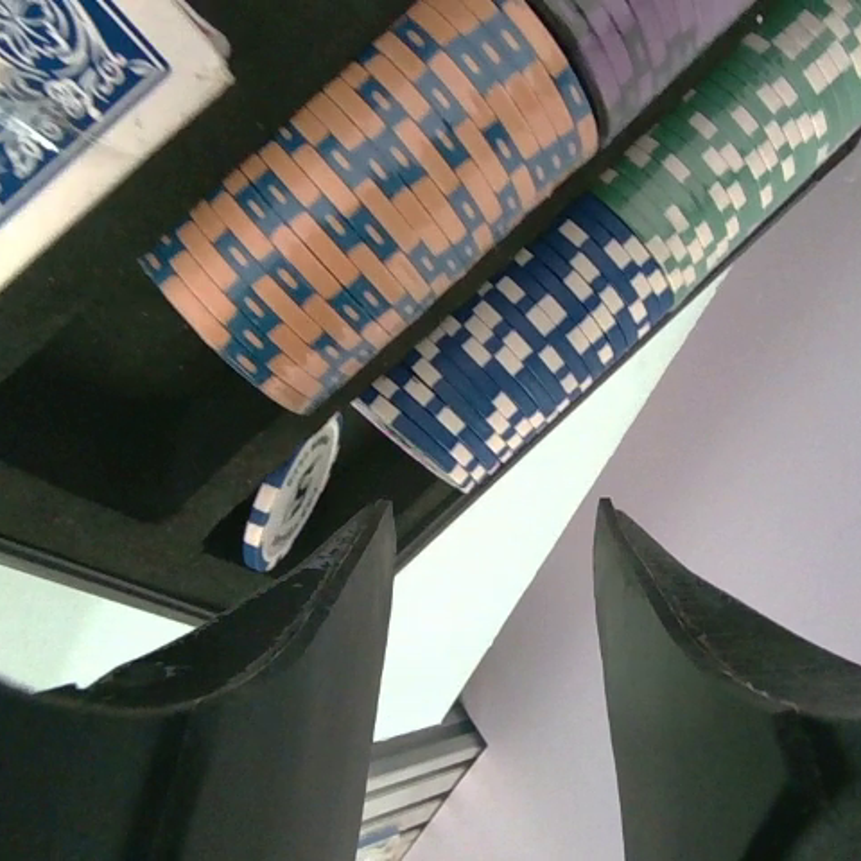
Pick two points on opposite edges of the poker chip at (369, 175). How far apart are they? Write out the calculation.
True size ≈ 3.4 cm
Endpoints: (305, 106), (462, 276)
Apparent size = √((462 - 305)² + (276 - 106)²) = 231 px
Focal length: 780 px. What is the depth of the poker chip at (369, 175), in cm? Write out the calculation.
Distance from the camera = focal length × true size / apparent size = 780 × 3.4 / 231 = 11.5 cm
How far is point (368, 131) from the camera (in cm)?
11.0
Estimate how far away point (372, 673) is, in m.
0.117
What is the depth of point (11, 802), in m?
0.036
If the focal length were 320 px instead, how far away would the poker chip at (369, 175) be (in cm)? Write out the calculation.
Distance from the camera = focal length × true size / apparent size = 320 × 3.4 / 231 = 4.7 cm
